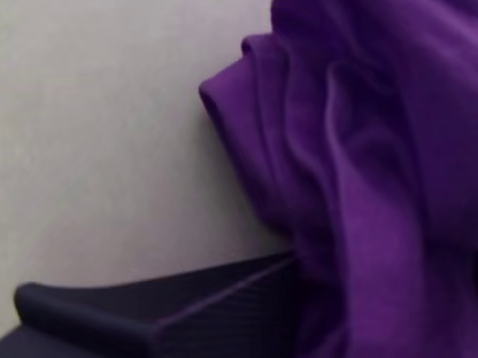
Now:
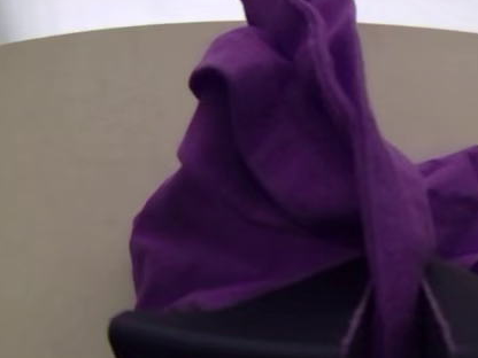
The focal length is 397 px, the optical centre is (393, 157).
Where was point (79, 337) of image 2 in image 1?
out of view
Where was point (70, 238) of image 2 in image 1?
[157, 100]
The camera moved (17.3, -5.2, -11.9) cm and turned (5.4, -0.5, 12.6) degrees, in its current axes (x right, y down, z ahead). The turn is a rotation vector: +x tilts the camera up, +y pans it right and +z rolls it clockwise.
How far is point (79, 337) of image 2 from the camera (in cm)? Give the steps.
Match in image 1: out of view, so can't triangulate
Depth by eye ≈ 19.5 cm
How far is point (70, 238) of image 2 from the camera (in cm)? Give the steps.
Match in image 1: (157, 100)
Lens distortion: too large to triangulate
Depth by eye ≈ 22.0 cm
